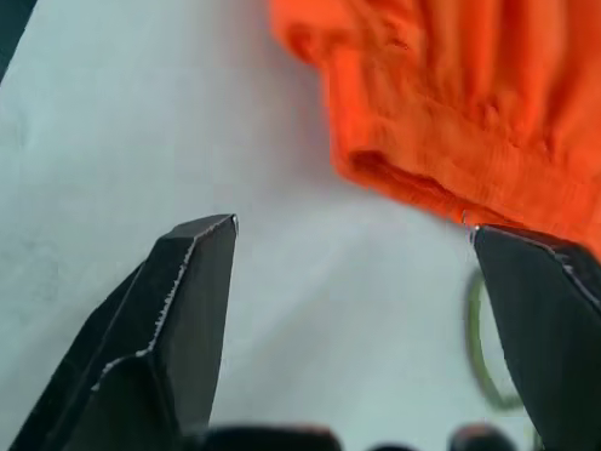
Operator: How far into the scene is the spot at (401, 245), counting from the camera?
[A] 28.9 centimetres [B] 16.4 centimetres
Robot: [B] 16.4 centimetres
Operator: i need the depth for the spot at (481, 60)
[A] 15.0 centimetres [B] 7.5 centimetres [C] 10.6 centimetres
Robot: [A] 15.0 centimetres
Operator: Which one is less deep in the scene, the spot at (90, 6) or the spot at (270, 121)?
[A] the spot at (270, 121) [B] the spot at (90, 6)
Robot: [B] the spot at (90, 6)
